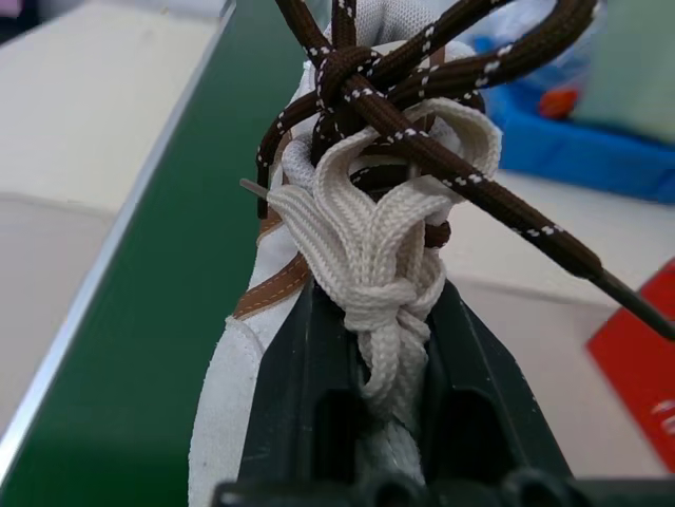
depth order pixel x=332, y=25 vs pixel x=92, y=432 - farther = pixel x=92, y=432
depth order pixel x=399, y=354 vs pixel x=23, y=317 - farther = pixel x=23, y=317
camera-to-shoe seen at x=370, y=233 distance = 6 centimetres
